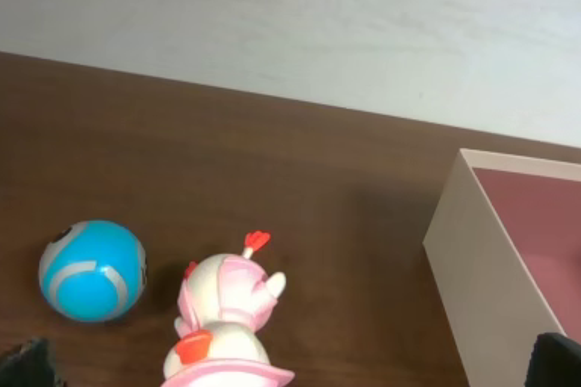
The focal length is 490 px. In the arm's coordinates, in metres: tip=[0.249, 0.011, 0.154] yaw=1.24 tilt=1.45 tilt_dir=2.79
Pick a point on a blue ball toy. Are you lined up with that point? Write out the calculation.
Blue ball toy: at (94, 260)
Where the gripper would land if lowered vertically: below the picture
Error right in the picture ~ -0.095 m
Error up in the picture ~ 0.140 m
Picture right, in the arm's axes = (cos(yaw), sin(yaw)) = (cos(1.24), sin(1.24)) = (0.325, 0.946)
Picture up, in the arm's axes = (-sin(yaw), cos(yaw)) = (-0.946, 0.325)
Move = error right * picture right + error up * picture up = -0.095 * (0.325, 0.946) + 0.140 * (-0.946, 0.325) = (-0.163, -0.044) m
New position = tip + move = (0.249, 0.011) + (-0.163, -0.044) = (0.086, -0.033) m
Length of the move = sqrt((-0.163)**2 + (-0.044)**2) = 0.169 m
Lined up (within 0.02 m)? 0.169 >= 0.02, so no
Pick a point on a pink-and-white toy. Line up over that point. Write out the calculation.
Pink-and-white toy: at (223, 383)
Where the gripper would land if lowered vertically: below the picture
Error right in the picture ~ -0.016 m
Error up in the picture ~ 0.080 m
Picture right, in the arm's axes = (cos(yaw), sin(yaw)) = (cos(1.24), sin(1.24)) = (0.325, 0.946)
Picture up, in the arm's axes = (-sin(yaw), cos(yaw)) = (-0.946, 0.325)
Move = error right * picture right + error up * picture up = -0.016 * (0.325, 0.946) + 0.080 * (-0.946, 0.325) = (-0.081, 0.011) m
New position = tip + move = (0.249, 0.011) + (-0.081, 0.011) = (0.168, 0.022) m
Length of the move = sqrt((-0.081)**2 + 0.011**2) = 0.082 m
Already lined up (within 0.02 m)? 0.082 >= 0.02, so no
